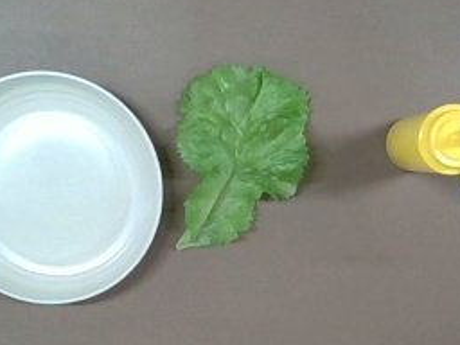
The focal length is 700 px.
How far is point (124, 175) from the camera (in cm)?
60.7
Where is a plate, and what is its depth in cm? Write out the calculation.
Position in the image: (44, 166)
Edges: (46, 72), (46, 302)
Size in the image = 302 − 72 = 230 px
Real size ≈ 19.8 cm
Depth = focal length × real size ÷ size in the image = 700 × 19.8 ÷ 230 = 60.3 cm
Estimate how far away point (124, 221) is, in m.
0.611
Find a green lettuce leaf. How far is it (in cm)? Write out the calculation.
Position in the image: (243, 115)
Edges: (242, 67), (242, 232)
Size in the image = 232 − 67 = 165 px
Real size ≈ 14.1 cm
Depth = focal length × real size ÷ size in the image = 700 × 14.1 ÷ 165 = 59.8 cm
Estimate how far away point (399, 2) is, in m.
0.591
